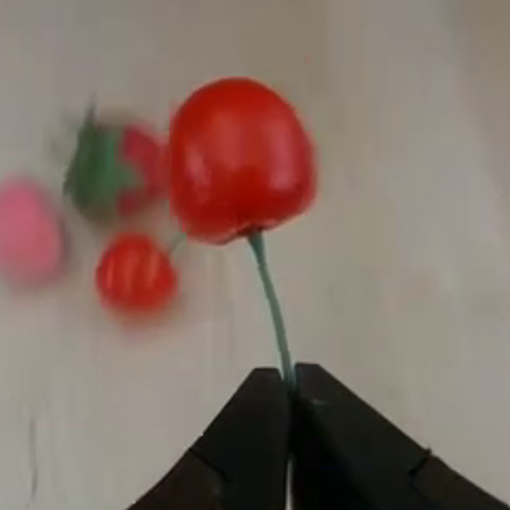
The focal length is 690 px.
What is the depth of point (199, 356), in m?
0.216
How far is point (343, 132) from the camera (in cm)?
24.3
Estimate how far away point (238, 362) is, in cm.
21.4
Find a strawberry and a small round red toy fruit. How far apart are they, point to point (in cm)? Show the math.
Strawberry: pixel (115, 172), depth: about 21.8 cm
Small round red toy fruit: pixel (134, 274), depth: about 20.9 cm
Difference across the image: about 3.3 cm
Depth difference = 21.8 - 20.9 = 0.9 cm
Total distance = sqrt(difference across the image^2 + depth difference^2) = sqrt(3.3^2 + 0.9^2) = 3.4 cm
